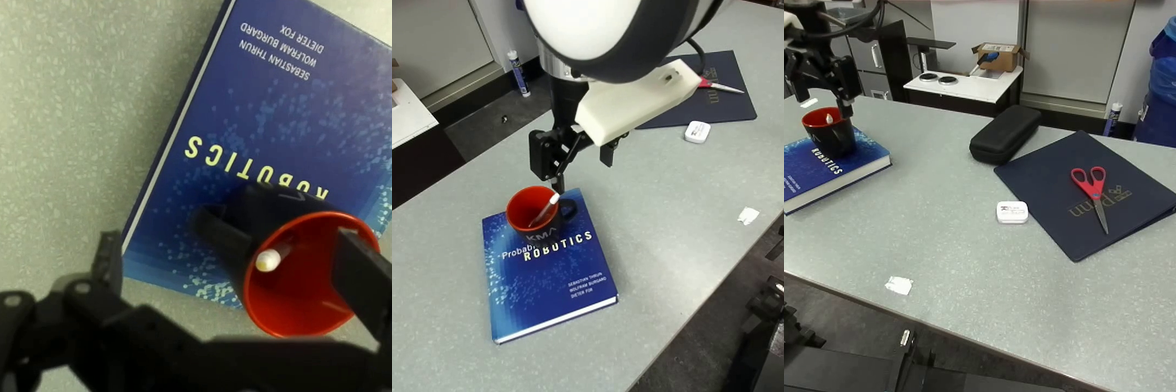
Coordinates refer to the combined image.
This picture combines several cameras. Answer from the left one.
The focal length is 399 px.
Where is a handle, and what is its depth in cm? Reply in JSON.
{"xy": [222, 233], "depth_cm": 23.6}
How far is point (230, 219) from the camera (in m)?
0.265
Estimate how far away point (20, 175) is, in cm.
31.1
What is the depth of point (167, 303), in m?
0.372
